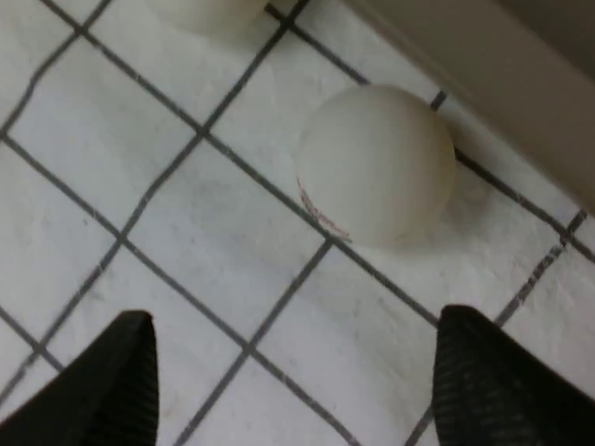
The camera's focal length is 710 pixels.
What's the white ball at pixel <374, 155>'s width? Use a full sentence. A grasp on the white ball at pixel <374, 155> requires a jaw opening of about 3.9 centimetres.
